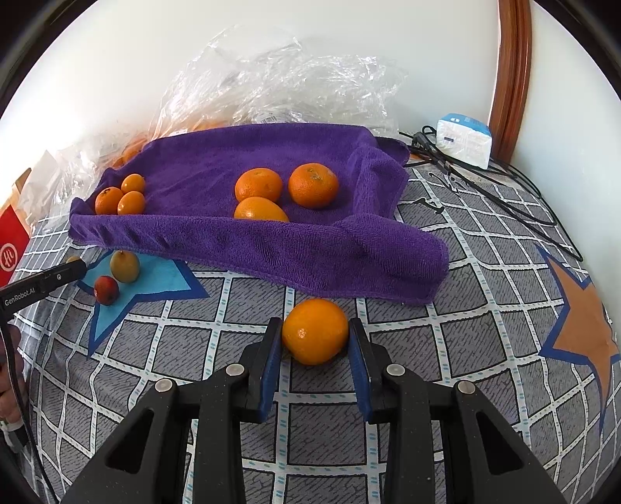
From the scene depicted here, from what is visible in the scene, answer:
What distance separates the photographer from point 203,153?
29.0 cm

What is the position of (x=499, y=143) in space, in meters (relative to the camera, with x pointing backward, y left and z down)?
(-0.354, -0.401, -0.264)

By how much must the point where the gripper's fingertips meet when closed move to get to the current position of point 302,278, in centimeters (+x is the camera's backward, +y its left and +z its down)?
(-1.3, 0.9, -2.8)

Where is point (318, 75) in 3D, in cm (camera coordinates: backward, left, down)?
(-28.3, -0.5, -29.0)

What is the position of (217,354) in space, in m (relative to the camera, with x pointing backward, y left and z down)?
(-0.118, 0.054, 0.050)

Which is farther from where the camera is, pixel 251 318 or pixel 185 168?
pixel 185 168

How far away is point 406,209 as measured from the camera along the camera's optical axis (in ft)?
0.639

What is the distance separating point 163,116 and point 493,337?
0.550 m

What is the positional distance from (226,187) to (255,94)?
23.0 centimetres

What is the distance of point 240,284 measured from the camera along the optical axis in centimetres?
15.0

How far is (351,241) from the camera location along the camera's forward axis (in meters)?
0.126

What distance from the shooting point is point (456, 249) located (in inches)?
6.07

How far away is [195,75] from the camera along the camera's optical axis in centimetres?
27.8

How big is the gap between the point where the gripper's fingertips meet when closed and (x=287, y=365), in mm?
26

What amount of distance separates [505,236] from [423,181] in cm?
10.3

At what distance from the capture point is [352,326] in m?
0.109

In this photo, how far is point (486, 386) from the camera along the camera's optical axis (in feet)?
0.301

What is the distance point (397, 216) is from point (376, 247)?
8.5 cm

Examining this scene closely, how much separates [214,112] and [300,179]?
0.984 ft

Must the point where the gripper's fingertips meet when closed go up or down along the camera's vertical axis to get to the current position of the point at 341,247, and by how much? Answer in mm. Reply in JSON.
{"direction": "up", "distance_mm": 45}

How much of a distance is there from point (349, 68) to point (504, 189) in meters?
0.277

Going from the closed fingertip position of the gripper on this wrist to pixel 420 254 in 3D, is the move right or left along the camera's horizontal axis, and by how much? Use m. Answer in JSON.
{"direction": "right", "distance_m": 0.055}

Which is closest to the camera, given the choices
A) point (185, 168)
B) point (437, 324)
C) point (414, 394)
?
point (414, 394)

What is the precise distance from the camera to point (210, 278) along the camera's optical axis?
155 mm

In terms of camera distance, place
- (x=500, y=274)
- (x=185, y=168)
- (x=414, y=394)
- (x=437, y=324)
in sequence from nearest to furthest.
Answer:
(x=414, y=394), (x=437, y=324), (x=500, y=274), (x=185, y=168)

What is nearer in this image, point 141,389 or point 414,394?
point 414,394

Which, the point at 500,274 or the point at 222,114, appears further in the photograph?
the point at 222,114
